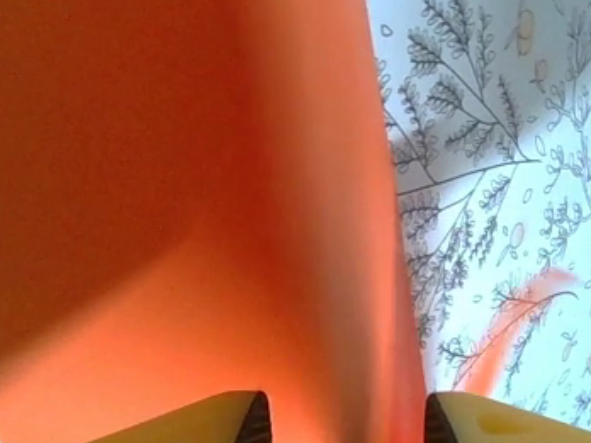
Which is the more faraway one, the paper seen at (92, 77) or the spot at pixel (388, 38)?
the spot at pixel (388, 38)
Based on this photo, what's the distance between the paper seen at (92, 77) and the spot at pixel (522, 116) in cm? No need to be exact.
15 centimetres
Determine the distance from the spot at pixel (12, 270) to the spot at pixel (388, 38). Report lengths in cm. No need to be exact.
9 centimetres
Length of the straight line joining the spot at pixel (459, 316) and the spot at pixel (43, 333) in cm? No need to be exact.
13 centimetres
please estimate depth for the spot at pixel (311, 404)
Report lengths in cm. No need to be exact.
16 centimetres
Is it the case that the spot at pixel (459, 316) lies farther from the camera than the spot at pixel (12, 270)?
yes
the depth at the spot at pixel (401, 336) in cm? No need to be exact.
18 centimetres
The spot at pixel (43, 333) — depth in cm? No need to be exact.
10 centimetres
